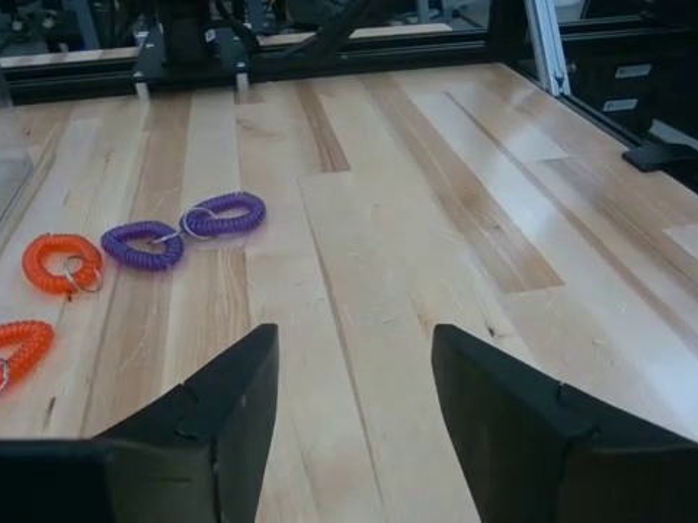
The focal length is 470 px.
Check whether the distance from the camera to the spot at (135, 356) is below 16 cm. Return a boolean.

false

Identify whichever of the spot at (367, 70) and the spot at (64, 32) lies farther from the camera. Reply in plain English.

The spot at (64, 32), I'd say.

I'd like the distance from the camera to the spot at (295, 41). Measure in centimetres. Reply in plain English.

I'd say 60 cm.

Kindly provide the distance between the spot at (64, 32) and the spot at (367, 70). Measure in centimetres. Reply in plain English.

roughly 256 cm

